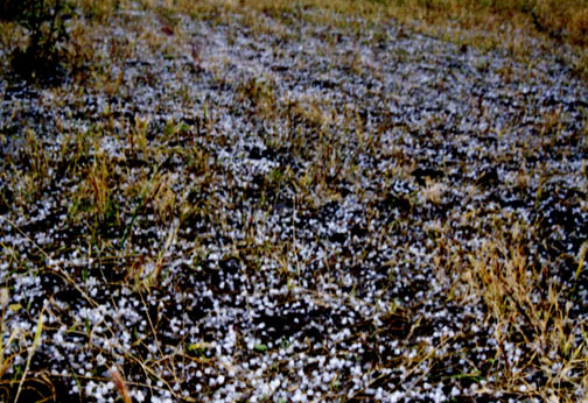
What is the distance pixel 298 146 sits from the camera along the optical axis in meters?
6.15

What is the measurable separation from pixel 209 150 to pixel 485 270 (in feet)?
11.4

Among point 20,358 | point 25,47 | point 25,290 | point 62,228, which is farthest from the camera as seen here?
point 25,47

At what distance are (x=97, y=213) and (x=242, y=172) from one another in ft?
5.76

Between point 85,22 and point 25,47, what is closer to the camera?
point 25,47

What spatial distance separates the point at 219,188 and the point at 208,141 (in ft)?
3.94

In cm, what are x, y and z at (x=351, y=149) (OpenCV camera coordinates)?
(75, -69, 620)

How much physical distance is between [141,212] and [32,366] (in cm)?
191

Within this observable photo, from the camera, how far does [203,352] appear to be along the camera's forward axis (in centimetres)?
306

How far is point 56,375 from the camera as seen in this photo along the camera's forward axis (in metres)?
2.69

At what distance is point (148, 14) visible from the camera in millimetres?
12488

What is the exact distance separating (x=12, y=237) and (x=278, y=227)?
242 cm

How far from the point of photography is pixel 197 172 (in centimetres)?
523

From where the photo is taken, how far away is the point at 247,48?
1064 centimetres

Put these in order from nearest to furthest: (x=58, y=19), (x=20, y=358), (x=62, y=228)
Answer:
(x=20, y=358)
(x=62, y=228)
(x=58, y=19)

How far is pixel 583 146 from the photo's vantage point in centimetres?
679

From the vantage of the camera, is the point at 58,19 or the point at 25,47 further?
the point at 58,19

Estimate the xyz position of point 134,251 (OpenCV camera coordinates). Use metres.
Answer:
(-1.41, 0.44, 3.89)

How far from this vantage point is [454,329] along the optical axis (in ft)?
11.4

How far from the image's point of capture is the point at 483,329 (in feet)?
11.3

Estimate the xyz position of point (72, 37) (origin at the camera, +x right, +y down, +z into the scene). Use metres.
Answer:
(-4.63, -3.41, 9.32)

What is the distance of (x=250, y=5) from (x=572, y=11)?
1120cm
